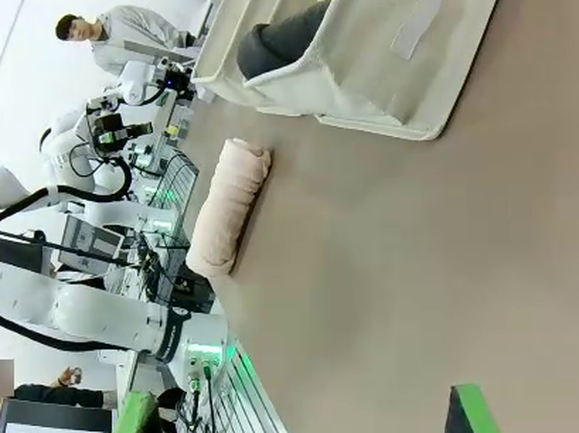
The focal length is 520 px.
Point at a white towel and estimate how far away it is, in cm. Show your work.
Position in the image: (242, 166)
Edge pixels: (204, 274), (250, 145)
Size in the image = √((250 - 204)² + (274 - 145)²) = 137 px
Physical size ≈ 20.9 cm
Depth = focal length · physical size / size in the image = 520 · 20.9 / 137 = 79.3 cm
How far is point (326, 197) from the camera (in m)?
0.584
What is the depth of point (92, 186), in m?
1.218
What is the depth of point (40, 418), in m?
1.359
